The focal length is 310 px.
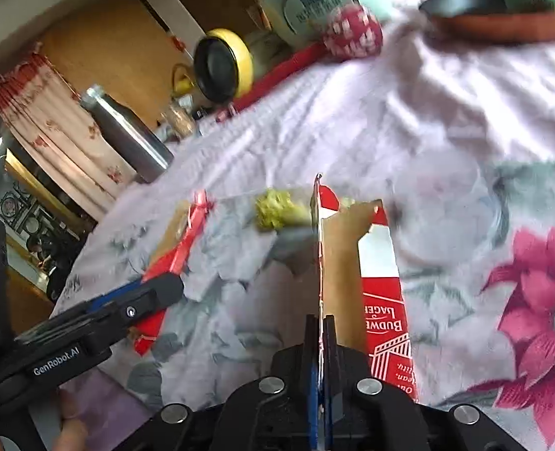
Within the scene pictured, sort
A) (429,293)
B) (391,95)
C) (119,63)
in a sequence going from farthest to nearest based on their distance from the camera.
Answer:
1. (119,63)
2. (391,95)
3. (429,293)

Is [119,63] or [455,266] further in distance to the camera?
[119,63]

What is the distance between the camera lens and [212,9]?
1944 millimetres

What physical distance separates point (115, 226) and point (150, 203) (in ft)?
0.30

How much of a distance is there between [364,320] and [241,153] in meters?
0.26

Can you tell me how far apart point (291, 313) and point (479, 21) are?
317mm

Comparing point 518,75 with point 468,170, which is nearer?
point 468,170

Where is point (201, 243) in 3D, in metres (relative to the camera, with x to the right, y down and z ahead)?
(-0.067, 0.015, 0.266)

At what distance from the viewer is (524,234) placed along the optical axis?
108mm

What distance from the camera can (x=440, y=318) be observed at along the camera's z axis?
0.11 m

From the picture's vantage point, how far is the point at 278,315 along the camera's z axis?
0.17m

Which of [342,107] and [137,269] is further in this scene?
[137,269]

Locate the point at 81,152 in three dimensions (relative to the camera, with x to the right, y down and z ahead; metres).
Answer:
(-1.234, -0.462, 1.621)

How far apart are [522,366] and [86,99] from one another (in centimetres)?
61.6

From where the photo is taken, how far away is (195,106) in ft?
2.01

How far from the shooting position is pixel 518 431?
0.07 m

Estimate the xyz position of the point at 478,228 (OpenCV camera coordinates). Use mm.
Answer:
(95, 0, 127)

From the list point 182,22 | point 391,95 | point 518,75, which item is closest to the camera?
point 518,75

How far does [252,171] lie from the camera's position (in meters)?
0.29

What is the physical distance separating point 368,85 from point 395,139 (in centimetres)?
12.2

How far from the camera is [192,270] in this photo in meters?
0.25

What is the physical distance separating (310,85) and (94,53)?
7.077ft

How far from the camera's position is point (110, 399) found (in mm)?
213
